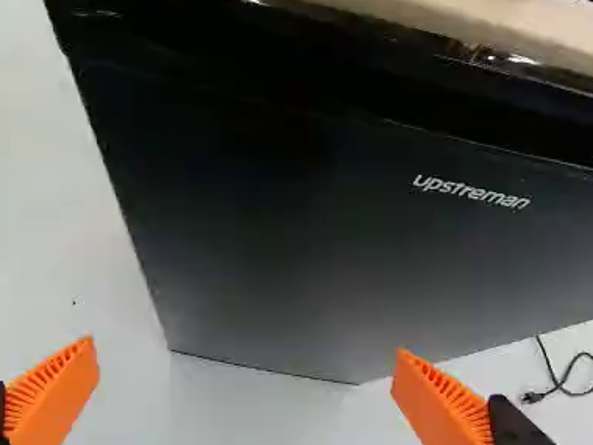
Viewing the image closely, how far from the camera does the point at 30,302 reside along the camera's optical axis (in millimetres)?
771

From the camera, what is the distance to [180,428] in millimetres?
722

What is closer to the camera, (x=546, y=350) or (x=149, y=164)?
(x=149, y=164)

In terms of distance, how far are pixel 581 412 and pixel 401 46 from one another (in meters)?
1.20

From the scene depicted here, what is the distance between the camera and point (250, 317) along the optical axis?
51.3cm

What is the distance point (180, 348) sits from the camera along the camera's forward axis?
744 millimetres

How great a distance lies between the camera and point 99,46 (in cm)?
18.9

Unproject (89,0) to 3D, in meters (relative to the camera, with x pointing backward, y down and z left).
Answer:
(-0.177, -0.103, 0.097)

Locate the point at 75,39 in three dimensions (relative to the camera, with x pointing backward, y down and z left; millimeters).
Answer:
(-185, -90, 109)

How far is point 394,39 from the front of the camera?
20.4cm

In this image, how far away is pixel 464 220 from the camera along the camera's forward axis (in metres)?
0.28

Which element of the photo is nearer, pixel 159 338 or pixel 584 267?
pixel 584 267

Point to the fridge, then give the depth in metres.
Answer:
(281, 180), 0.263 metres

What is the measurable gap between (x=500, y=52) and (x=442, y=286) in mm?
219

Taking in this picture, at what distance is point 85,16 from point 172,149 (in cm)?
8.4

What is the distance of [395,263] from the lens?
1.127ft

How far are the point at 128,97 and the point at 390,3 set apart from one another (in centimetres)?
14.5

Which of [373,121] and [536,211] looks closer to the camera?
[373,121]
